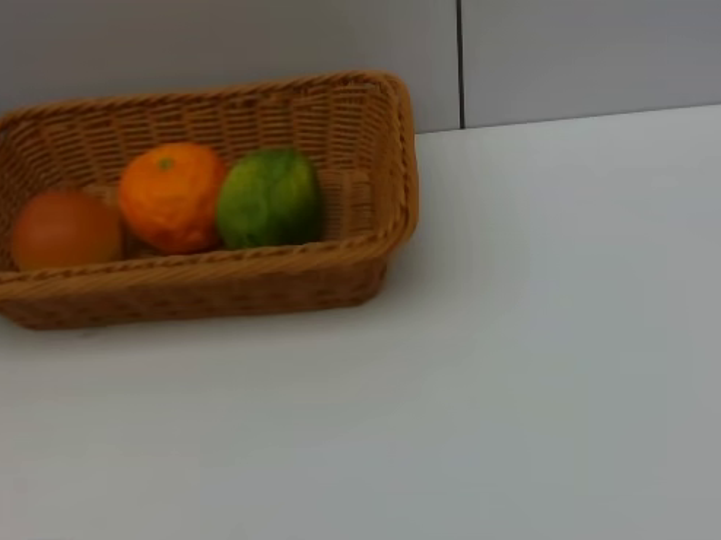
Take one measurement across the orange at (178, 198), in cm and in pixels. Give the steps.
Real span: about 6.2 cm
Endpoints: (118, 198), (216, 198)
Span in the image = 216 - 118 = 98 px
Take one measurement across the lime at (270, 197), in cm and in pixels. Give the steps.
Real span: about 6.3 cm
Endpoints: (218, 201), (321, 194)
Span in the image = sqrt((321 - 218)^2 + (201 - 194)^2) = 103 px
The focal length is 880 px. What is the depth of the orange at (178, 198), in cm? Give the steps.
Distance from the camera = focal length * real span / span in the image = 880 * 6.2 / 98 = 55.7 cm
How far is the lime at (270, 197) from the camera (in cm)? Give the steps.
Distance from the camera = focal length * real span / span in the image = 880 * 6.3 / 103 = 53.8 cm
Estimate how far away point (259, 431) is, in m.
0.49
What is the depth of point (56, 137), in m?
0.62
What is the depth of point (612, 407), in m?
0.47
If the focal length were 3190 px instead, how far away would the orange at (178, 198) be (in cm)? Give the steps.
Distance from the camera = focal length * real span / span in the image = 3190 * 6.2 / 98 = 201.8 cm
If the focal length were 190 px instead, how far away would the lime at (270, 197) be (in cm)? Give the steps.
Distance from the camera = focal length * real span / span in the image = 190 * 6.3 / 103 = 11.6 cm
